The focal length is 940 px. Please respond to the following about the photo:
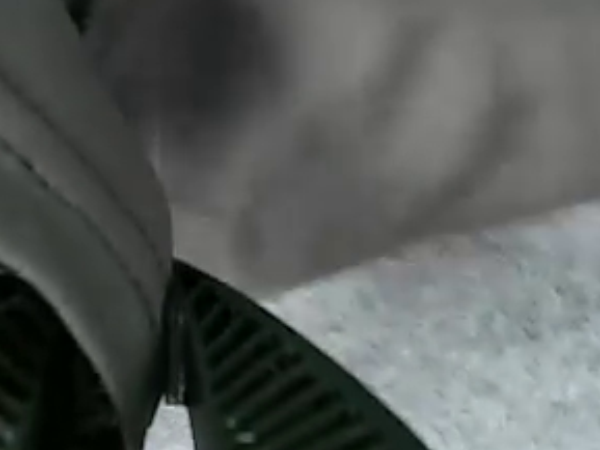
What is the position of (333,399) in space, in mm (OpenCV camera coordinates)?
(3, 18, 100)

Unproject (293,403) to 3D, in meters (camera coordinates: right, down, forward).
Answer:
(-0.001, 0.018, 0.100)

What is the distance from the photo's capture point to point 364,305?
227mm

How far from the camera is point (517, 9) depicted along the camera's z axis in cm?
18.3

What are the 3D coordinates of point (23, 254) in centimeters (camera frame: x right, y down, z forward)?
(-3.0, 0.3, 10.2)

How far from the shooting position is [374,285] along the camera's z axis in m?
0.224

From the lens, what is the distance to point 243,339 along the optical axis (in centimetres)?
11.1

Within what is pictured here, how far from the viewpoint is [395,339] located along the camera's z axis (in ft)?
0.763

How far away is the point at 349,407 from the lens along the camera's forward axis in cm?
9.9

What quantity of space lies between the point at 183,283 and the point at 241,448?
3.5 centimetres

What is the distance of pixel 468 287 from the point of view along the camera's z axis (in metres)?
0.227

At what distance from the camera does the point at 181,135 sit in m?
0.192

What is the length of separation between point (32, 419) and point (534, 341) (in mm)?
163

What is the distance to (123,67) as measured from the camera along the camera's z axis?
0.600 feet
